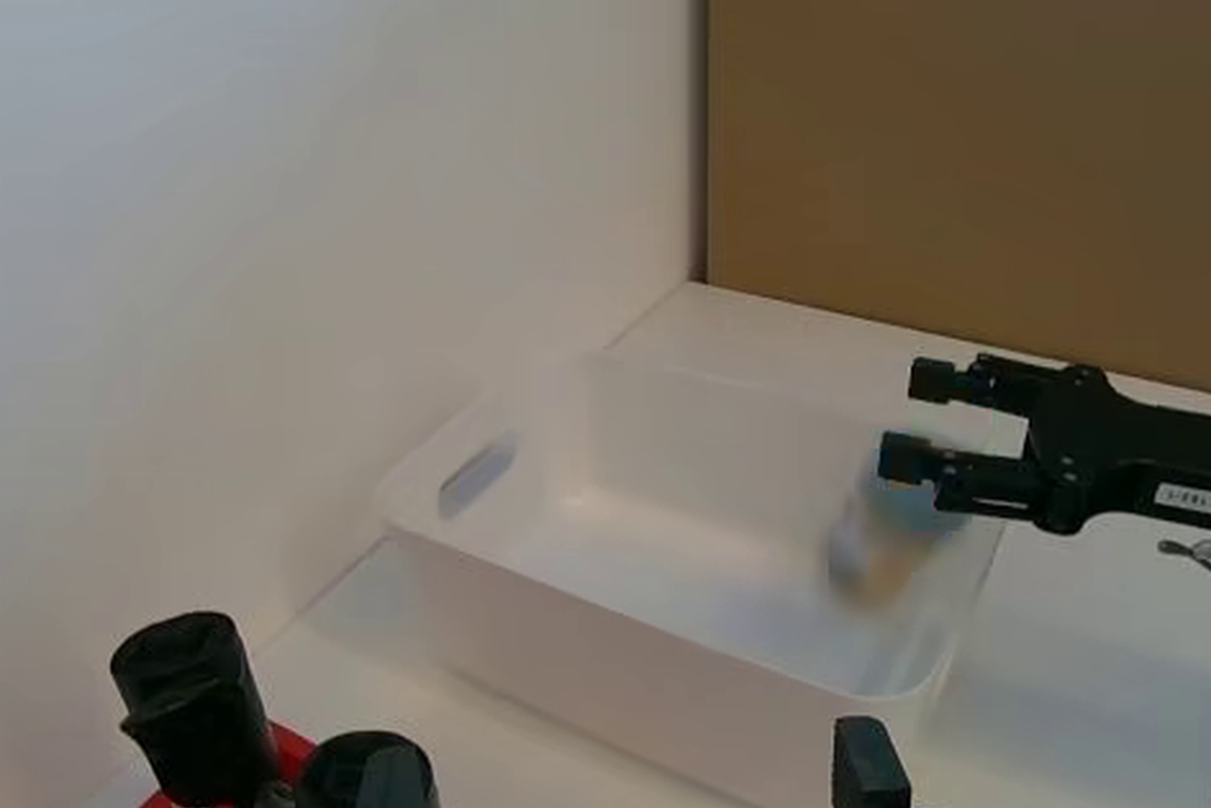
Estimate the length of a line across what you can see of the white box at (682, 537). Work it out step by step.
True size ≈ 22.0 cm
Endpoints: (597, 734), (748, 386)
Apparent size = √((748 - 597)² + (734 - 386)²) = 379 px
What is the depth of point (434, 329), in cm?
67.6
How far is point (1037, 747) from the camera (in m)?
0.52
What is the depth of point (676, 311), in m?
0.93
